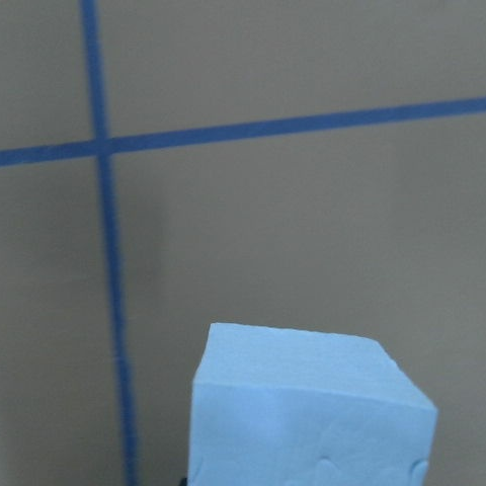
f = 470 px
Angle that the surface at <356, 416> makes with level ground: 7 deg
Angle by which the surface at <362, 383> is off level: 85 deg
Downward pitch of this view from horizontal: 86 deg
